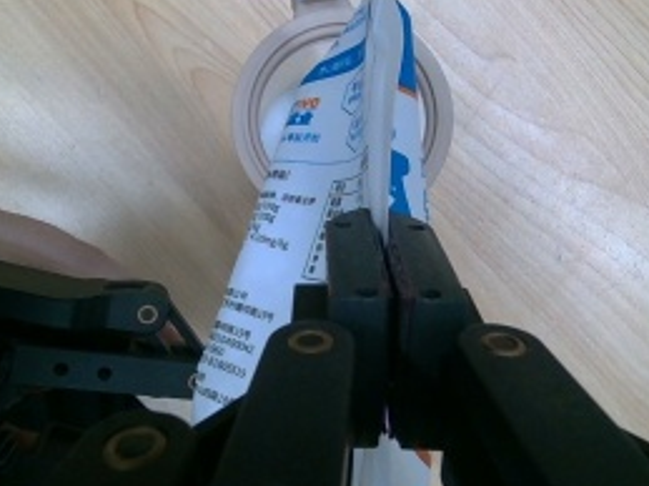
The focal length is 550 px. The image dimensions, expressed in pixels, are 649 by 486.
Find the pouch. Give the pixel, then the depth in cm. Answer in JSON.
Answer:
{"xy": [321, 151], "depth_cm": 14.9}

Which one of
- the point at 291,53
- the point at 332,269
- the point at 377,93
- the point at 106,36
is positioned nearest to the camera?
the point at 332,269

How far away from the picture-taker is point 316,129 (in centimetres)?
15.4

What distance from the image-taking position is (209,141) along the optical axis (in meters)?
0.284

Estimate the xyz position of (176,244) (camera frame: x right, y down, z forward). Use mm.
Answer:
(-77, 1, 285)

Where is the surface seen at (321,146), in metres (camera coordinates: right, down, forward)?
(-0.001, -0.027, 0.150)

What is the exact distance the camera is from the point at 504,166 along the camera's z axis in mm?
287

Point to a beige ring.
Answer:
[256,113]

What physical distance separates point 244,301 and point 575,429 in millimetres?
97

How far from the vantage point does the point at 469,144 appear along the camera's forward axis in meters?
0.286

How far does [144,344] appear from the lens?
0.143m

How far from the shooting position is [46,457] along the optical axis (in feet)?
0.512

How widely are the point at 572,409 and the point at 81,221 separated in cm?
27.4

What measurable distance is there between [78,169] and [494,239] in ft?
0.725

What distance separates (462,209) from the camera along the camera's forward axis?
287 mm

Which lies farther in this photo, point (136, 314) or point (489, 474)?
point (136, 314)

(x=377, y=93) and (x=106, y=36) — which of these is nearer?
(x=377, y=93)

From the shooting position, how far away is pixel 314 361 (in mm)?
69

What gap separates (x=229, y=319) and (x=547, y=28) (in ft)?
0.794
